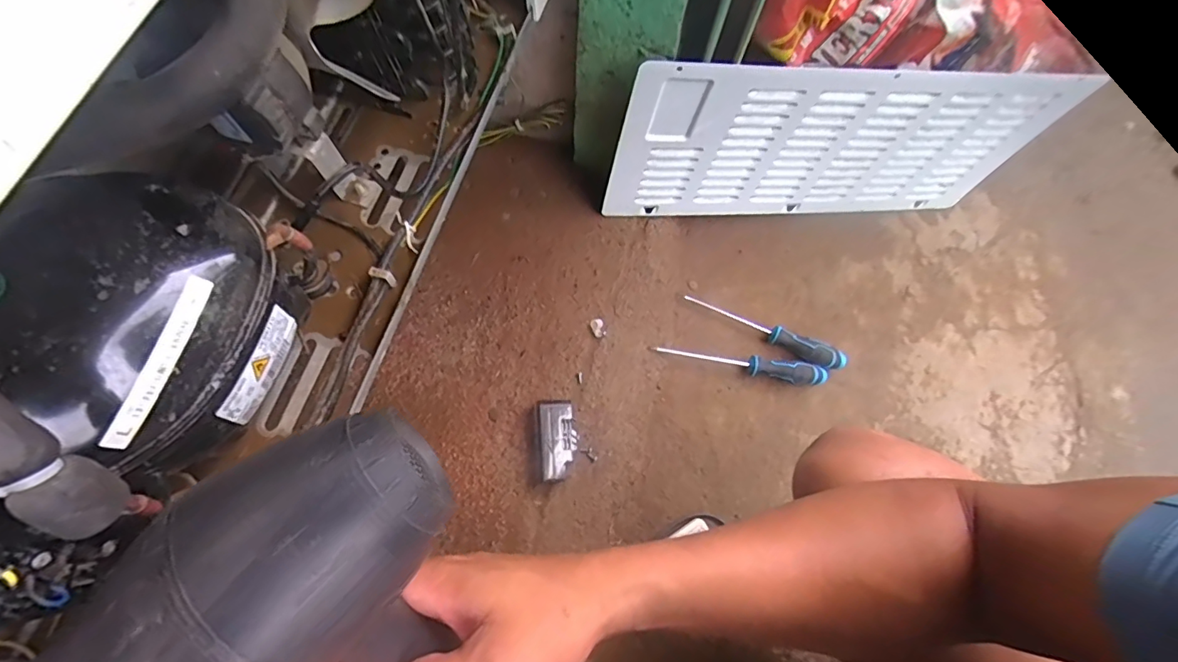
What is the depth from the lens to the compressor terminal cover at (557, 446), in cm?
64.1
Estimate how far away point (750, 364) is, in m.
0.697
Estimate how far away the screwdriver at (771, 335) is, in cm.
73.1
